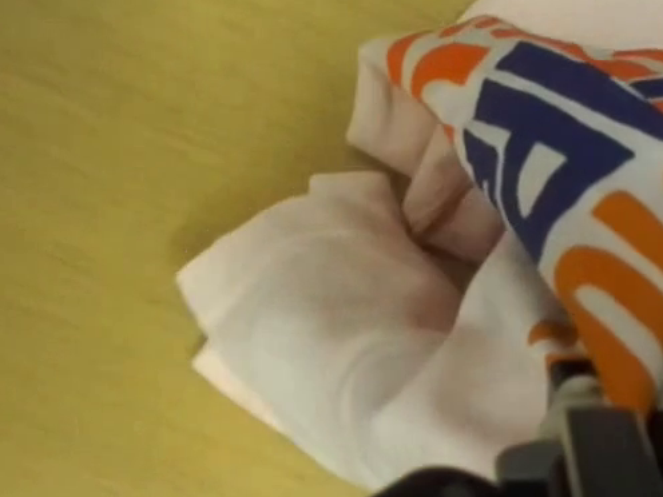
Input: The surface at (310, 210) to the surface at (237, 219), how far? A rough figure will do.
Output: roughly 4 centimetres
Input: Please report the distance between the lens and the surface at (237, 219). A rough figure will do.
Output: Around 34 centimetres.
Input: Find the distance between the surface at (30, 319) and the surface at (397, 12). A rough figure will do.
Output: Approximately 16 centimetres.
